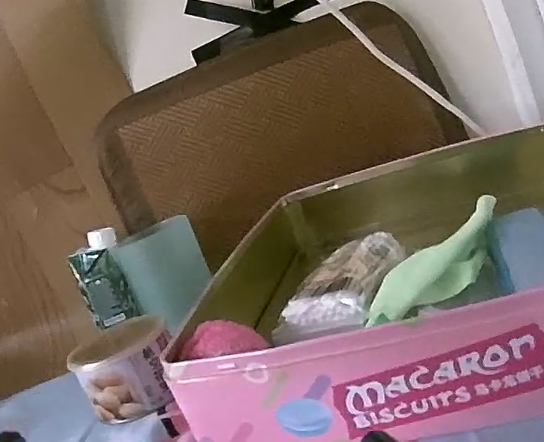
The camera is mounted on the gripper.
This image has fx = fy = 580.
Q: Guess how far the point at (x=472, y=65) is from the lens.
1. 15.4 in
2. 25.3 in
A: 2.
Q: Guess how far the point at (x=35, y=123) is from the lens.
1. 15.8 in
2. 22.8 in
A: 2.
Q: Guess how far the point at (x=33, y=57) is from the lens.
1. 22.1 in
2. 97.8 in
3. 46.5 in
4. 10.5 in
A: 1.
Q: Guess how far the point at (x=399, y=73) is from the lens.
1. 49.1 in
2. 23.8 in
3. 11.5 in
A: 2.
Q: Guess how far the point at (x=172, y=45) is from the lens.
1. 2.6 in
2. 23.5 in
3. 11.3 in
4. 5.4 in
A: 2.
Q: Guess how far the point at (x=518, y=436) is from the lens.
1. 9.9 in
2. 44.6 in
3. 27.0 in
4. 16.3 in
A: 1.
